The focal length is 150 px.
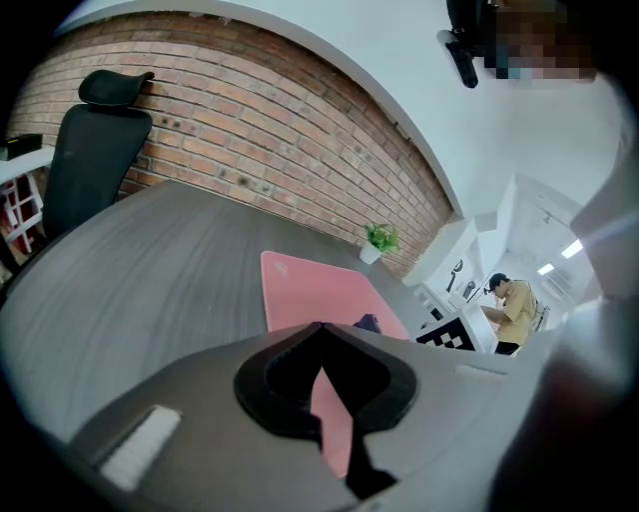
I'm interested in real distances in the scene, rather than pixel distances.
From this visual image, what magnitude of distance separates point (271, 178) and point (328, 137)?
302mm

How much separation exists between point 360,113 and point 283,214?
0.587 metres

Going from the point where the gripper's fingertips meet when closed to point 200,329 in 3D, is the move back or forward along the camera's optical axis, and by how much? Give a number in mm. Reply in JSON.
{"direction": "forward", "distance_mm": 45}

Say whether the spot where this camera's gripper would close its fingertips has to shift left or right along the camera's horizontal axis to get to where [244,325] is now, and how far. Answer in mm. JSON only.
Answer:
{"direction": "left", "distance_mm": 125}

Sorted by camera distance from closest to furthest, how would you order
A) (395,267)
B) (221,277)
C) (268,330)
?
(268,330) < (221,277) < (395,267)

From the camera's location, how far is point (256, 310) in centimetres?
23.2

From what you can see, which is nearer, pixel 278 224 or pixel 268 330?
pixel 268 330

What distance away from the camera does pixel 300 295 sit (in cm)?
31.6

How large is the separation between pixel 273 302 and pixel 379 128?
839 millimetres

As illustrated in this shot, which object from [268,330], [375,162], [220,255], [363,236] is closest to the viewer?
[268,330]

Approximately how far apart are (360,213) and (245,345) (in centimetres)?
83.6

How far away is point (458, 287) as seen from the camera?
2336mm

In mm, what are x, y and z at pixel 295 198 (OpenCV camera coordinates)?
(-121, -241, 654)

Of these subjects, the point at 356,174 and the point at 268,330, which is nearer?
the point at 268,330

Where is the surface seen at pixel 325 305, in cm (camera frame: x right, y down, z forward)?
(0.9, 12.3, 33.2)

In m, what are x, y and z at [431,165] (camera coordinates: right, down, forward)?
(0.651, -0.512, 0.703)

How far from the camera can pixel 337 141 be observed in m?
0.568

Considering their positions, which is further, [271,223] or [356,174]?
[356,174]

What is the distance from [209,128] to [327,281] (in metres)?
0.695

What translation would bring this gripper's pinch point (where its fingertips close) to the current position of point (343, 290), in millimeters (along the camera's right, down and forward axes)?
(56, 58, 313)

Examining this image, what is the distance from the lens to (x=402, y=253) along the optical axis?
1154mm

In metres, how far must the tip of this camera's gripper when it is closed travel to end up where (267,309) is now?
0.175

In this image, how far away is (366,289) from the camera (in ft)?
1.646

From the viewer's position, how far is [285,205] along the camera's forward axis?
656 millimetres

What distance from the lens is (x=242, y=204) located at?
572mm

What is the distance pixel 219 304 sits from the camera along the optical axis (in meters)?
0.202

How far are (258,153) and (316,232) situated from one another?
436 millimetres
